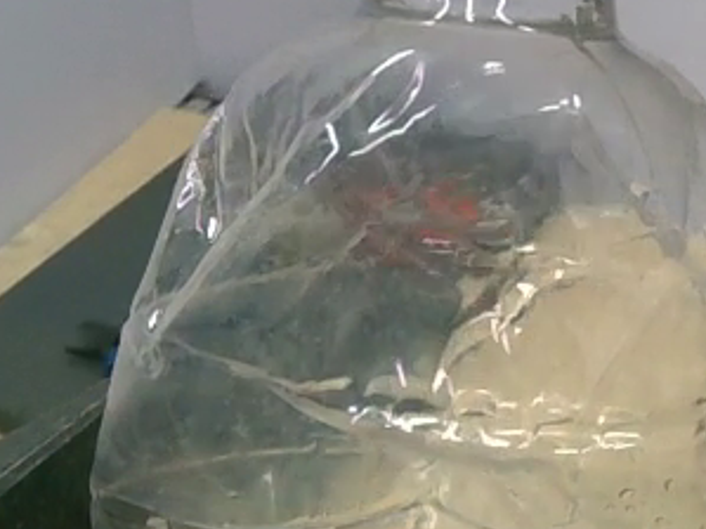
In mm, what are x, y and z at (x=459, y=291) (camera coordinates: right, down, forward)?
(11, 3, 103)

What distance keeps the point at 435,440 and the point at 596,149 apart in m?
0.034

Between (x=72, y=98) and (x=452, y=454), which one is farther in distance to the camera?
(x=72, y=98)

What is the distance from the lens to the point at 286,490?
4.36 inches

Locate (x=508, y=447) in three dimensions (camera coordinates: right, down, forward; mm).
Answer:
(16, 19, 105)

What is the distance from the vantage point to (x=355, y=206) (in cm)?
10.1

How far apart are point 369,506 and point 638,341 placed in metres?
0.033

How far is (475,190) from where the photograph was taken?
0.101 meters

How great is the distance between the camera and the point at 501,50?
10.0 cm

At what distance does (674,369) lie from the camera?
4.01 inches

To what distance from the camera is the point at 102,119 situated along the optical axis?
0.982m

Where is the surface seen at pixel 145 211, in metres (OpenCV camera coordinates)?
(-0.164, -0.044, 0.854)

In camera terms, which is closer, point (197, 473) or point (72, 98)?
point (197, 473)

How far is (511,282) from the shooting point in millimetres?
102

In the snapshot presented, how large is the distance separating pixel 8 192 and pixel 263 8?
0.294 m

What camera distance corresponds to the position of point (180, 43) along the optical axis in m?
1.056

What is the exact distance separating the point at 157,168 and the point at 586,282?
2.964 ft

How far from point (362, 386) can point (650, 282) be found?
0.103 ft

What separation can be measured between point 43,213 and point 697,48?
584 millimetres

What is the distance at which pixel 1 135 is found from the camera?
880 millimetres

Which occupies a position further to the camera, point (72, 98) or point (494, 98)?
point (72, 98)
